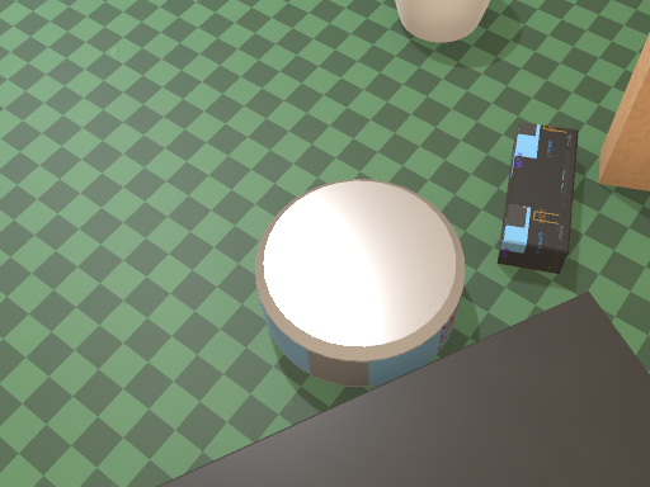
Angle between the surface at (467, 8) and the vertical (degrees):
7 deg
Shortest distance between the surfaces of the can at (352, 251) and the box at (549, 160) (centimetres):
2.1 cm
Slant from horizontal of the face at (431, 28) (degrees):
78 deg
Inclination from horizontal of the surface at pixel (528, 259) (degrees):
90 deg
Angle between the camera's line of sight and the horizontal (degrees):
58 deg
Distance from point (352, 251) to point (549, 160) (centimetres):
10.6 cm
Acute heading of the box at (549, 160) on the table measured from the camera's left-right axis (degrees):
77 deg
